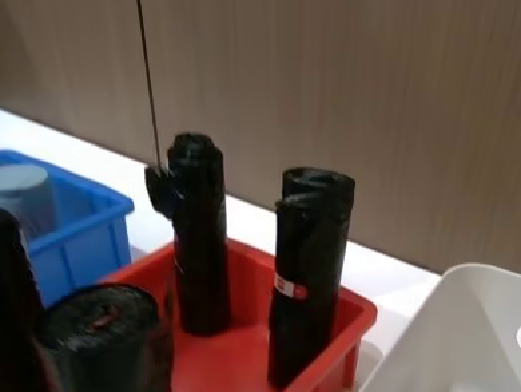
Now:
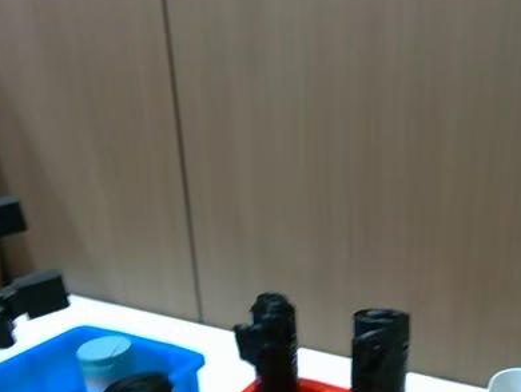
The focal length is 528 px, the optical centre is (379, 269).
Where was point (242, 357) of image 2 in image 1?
[155, 208]
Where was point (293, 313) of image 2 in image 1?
[220, 159]
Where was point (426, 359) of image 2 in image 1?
[396, 239]
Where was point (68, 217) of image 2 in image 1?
[12, 23]
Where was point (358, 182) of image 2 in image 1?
[337, 13]
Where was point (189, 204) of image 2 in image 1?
[143, 21]
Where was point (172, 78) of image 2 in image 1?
out of view
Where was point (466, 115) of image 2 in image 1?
out of view
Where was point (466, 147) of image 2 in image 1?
out of view
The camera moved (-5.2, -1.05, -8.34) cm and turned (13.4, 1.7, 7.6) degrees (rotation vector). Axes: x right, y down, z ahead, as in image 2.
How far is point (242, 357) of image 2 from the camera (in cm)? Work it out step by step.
In image 1: (155, 208)
Lens distortion: small
With the camera's turn undone = (155, 208) rotated by (-13.4, -1.7, -7.6) degrees = (137, 364)
Disparity in x = 137 − 242 = -105 px
Pixels from centre = 137 − 379 = -242 px
Depth = (focal length × move right − pixels from centre × move ahead) / disparity = (528 × (-5.2) − (-242) × (-8.34)) / (-105) = (-2745.6 − 2018.28) / (-105) = -4763.88 / (-105) = 45.4 cm
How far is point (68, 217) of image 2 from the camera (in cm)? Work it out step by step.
In image 1: (12, 23)
Lens distortion: too large to triangulate
Estimated depth ≈ 78.6 cm
